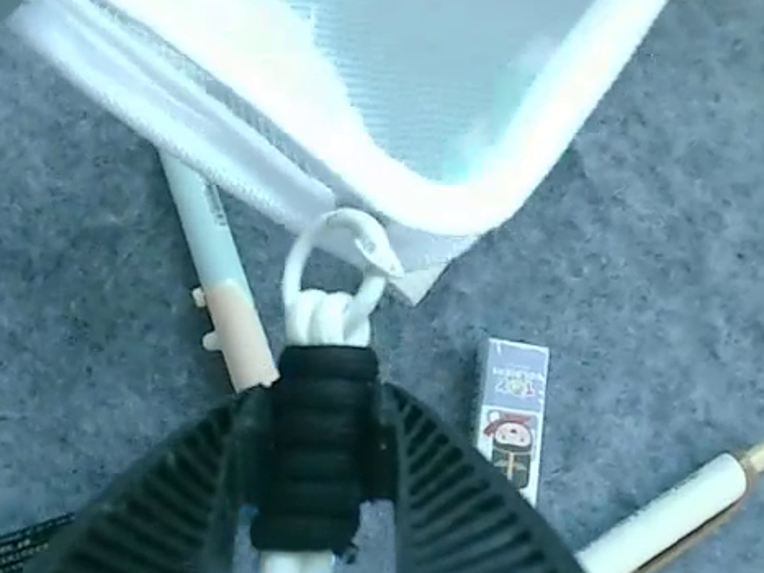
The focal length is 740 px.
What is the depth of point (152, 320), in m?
0.204
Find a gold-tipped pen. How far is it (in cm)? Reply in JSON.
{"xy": [673, 511], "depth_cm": 18.5}
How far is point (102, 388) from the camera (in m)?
0.201
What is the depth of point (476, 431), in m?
0.185
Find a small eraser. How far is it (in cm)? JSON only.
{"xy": [512, 411], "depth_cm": 18.5}
